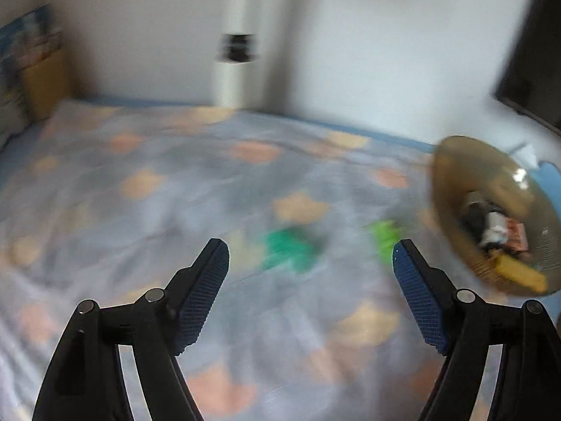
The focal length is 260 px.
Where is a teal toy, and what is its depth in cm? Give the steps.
Position in the image: (286, 245)
Endpoints: (267, 249), (316, 253)
Apparent size = √((316 - 267)² + (253 - 249)²) = 49 px
Physical size ≈ 4.8 cm
Distance from the camera = focal length · physical size / apparent size = 260 · 4.8 / 49 = 25.5 cm
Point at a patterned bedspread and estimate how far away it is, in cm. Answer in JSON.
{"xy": [312, 351], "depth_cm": 17.9}
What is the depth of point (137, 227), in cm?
22.3
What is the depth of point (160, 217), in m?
0.236
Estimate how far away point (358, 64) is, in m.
0.363
